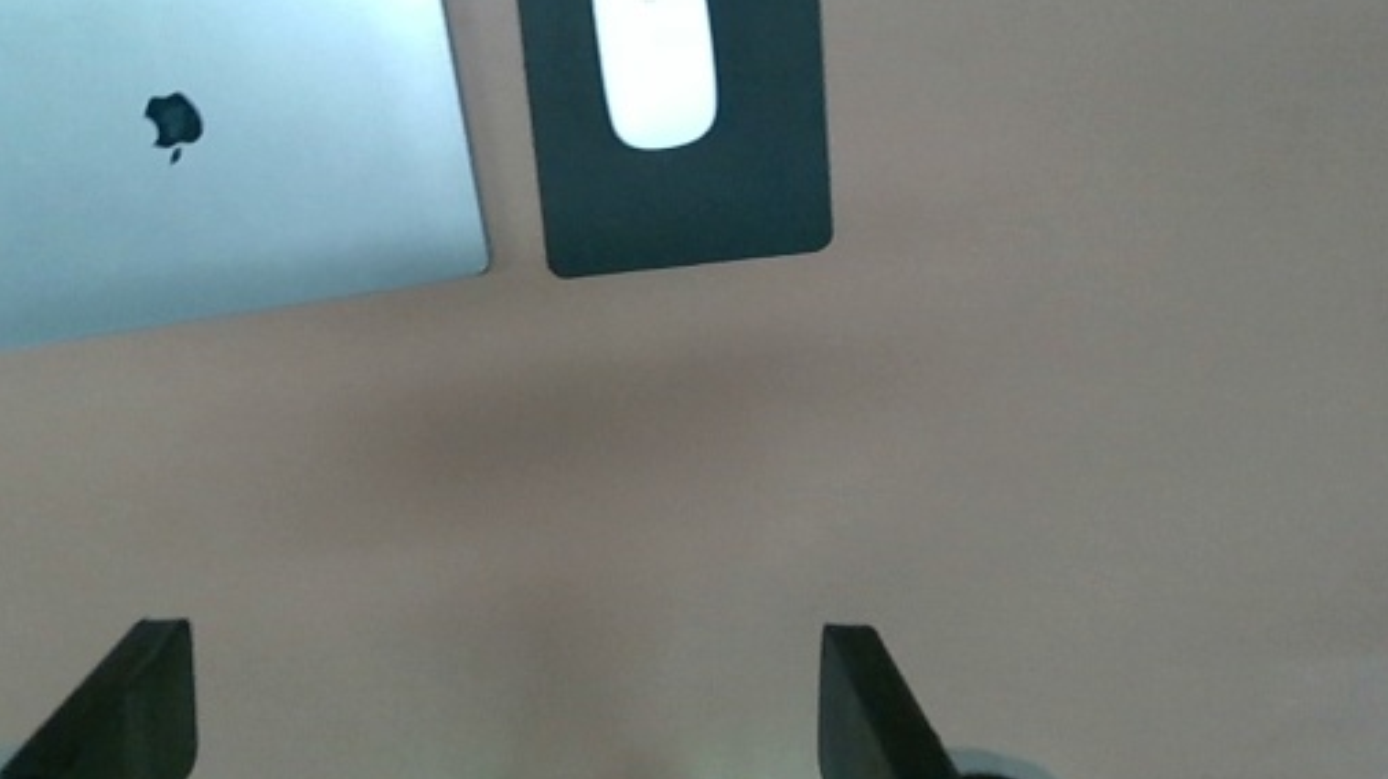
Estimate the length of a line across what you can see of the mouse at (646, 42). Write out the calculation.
Physical size ≈ 5.9 cm
Edge pixels: (599, 49), (708, 35)
Apparent size = sqrt((708 - 599)^2 + (49 - 35)^2) = 110 px
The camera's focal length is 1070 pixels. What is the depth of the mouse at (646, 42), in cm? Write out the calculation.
Distance from the camera = focal length * physical size / apparent size = 1070 * 5.9 / 110 = 57.4 cm
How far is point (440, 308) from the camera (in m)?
0.610
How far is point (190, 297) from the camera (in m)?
0.599
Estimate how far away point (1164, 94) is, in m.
0.589
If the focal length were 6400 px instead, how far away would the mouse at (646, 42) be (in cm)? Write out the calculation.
Distance from the camera = focal length * physical size / apparent size = 6400 * 5.9 / 110 = 343.3 cm
